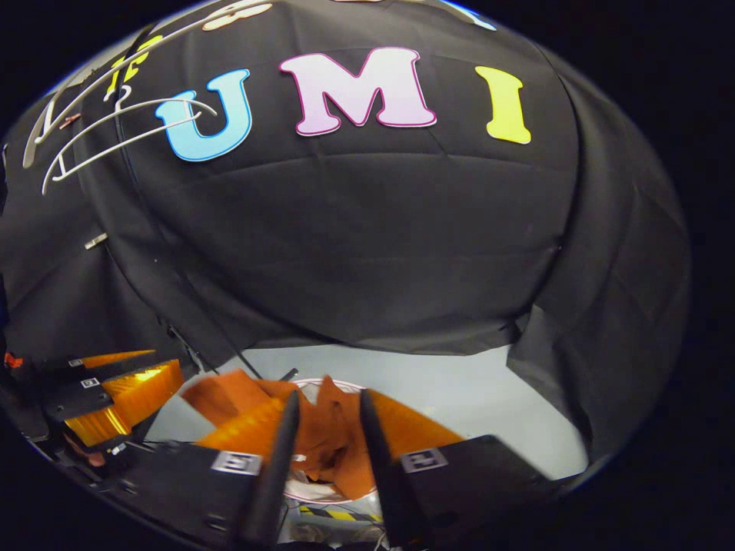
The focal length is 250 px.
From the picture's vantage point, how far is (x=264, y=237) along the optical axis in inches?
25.12

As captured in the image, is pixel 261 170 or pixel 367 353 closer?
pixel 261 170

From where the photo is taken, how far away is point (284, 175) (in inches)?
21.13

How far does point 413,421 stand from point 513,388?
1060 mm

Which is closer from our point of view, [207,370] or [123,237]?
[123,237]

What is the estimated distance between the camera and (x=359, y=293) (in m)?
0.79

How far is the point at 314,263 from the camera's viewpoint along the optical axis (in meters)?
0.70

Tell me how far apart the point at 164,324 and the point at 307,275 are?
0.76 m

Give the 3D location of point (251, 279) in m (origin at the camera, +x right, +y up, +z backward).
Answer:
(-0.368, -0.013, -0.724)

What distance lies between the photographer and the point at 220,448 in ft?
0.20

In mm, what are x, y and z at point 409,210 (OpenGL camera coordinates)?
(114, 191, -622)

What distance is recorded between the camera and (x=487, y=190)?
0.59 m

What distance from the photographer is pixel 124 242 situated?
1.879 ft

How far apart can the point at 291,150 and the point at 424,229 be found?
1.376ft

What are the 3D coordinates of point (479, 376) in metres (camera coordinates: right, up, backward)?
(0.494, -0.470, -0.888)

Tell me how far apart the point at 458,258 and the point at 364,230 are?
31.5 cm

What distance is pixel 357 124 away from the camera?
46.8 cm

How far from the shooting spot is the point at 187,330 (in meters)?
0.85

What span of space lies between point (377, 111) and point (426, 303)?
686 mm

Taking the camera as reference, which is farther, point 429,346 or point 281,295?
point 429,346

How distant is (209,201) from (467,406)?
3.924 feet
